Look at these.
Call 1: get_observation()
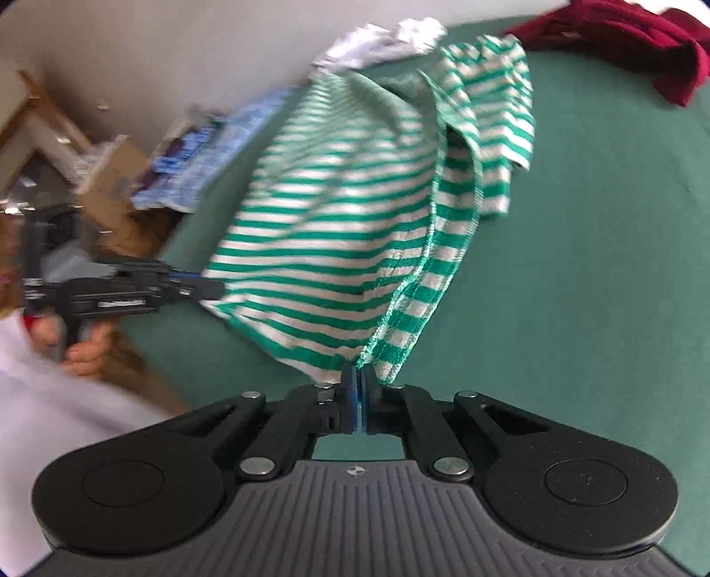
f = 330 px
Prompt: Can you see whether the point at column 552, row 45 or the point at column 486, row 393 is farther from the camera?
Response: point at column 552, row 45

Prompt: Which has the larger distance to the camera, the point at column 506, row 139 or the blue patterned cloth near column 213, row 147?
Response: blue patterned cloth near column 213, row 147

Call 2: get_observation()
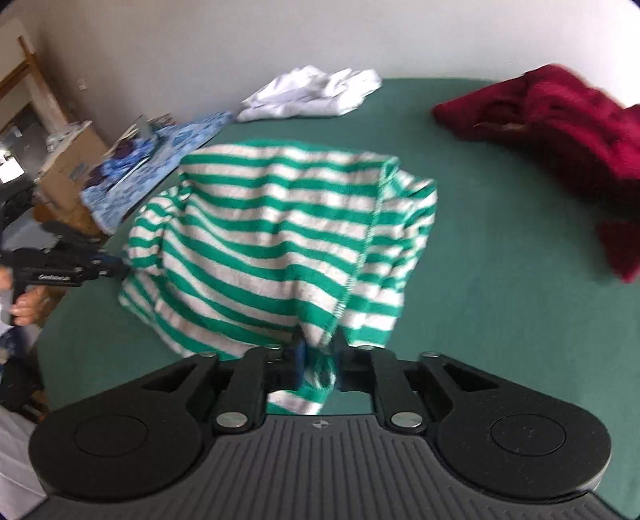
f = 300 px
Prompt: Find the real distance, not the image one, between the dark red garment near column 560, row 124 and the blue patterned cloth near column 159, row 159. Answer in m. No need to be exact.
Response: 0.85

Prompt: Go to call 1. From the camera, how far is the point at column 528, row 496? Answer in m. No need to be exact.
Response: 0.05

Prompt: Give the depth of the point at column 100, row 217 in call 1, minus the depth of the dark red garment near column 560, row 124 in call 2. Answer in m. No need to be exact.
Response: 0.76

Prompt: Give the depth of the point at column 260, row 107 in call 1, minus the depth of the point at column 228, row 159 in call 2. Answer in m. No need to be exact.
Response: 0.55

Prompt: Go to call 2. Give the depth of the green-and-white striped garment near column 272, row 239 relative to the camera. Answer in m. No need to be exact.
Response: 0.20

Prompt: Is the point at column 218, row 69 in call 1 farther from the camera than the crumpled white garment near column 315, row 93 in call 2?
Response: yes

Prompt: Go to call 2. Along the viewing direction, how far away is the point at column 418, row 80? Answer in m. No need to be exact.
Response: 0.46

